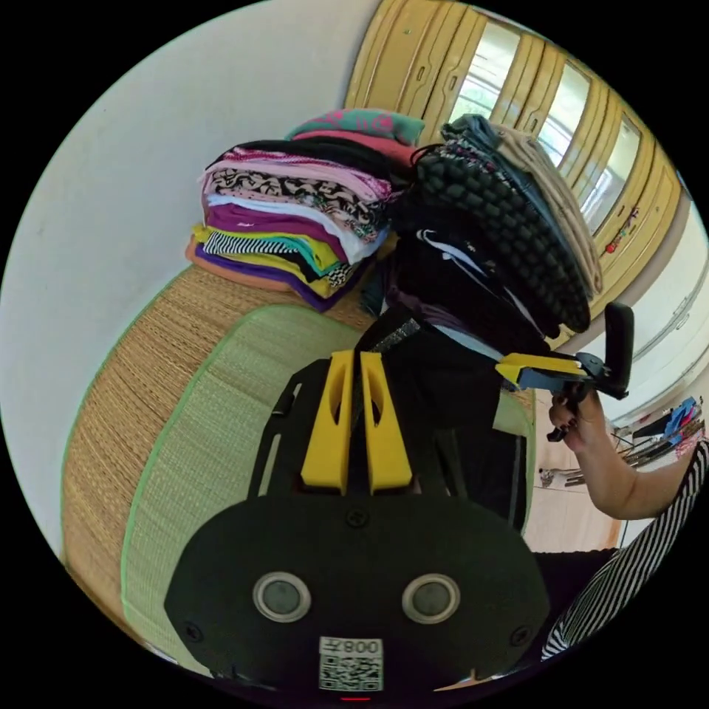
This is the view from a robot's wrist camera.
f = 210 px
depth at the surface at <504, 236>	25.2 cm
nearer to lens (the surface at <374, 189> / the surface at <281, 232>)	the surface at <374, 189>
the surface at <211, 448> distance from lens	28.3 cm
the surface at <442, 281> depth estimate	36.8 cm
the surface at <247, 222> range from camera	32.2 cm
